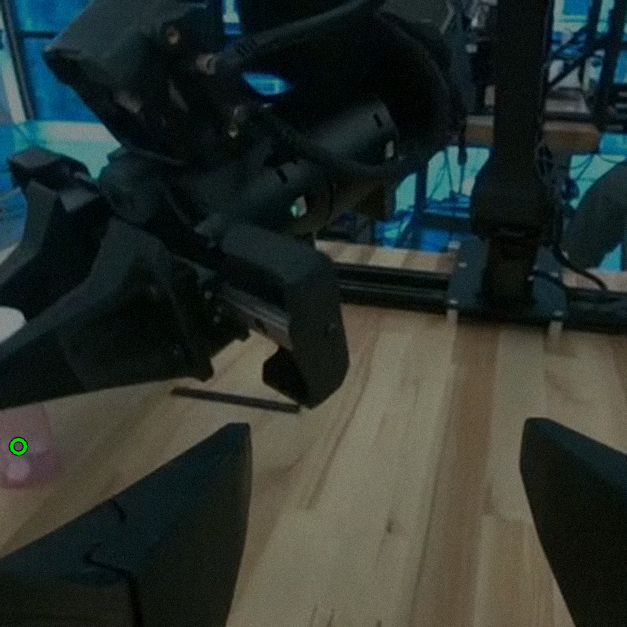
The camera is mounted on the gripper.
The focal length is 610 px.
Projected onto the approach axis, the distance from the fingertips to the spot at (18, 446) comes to 10 centimeters.
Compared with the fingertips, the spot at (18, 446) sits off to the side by 12 centimeters left.
